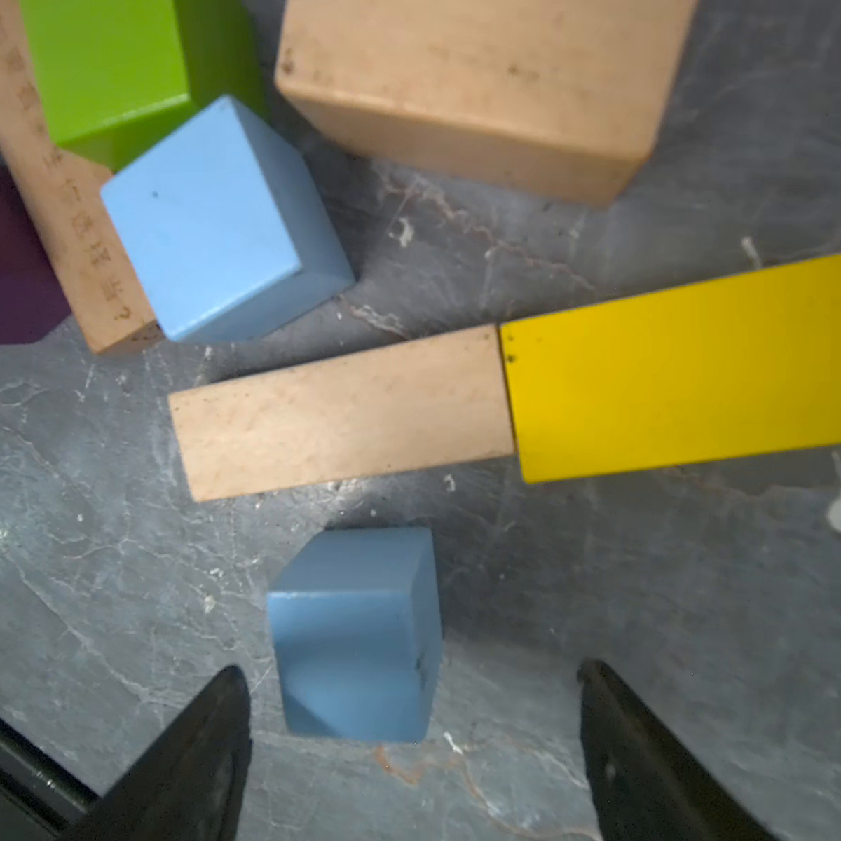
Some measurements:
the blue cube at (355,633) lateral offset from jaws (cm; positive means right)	-1
